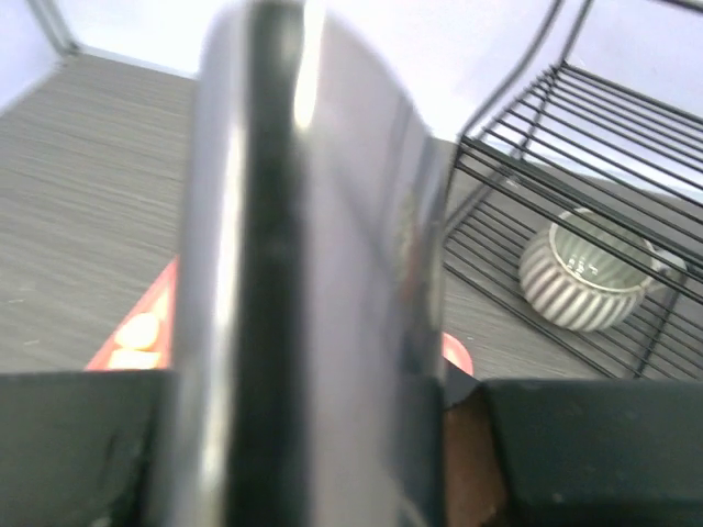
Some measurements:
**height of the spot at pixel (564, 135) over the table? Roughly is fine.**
Its height is 30 millimetres.

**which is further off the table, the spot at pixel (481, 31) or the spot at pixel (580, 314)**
It's the spot at pixel (481, 31).

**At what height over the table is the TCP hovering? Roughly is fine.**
I'd estimate 240 millimetres.

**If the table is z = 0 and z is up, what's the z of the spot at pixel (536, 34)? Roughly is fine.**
Its height is 132 millimetres.

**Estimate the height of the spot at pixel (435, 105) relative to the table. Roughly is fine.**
It's 18 millimetres up.

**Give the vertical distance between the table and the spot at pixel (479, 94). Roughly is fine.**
It's 48 millimetres up.

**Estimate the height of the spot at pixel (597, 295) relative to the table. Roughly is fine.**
It's 88 millimetres up.

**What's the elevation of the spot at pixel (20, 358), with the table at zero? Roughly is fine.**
It's 0 millimetres up.

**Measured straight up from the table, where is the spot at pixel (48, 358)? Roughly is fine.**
It's 0 millimetres up.

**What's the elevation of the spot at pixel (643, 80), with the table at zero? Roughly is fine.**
It's 106 millimetres up.

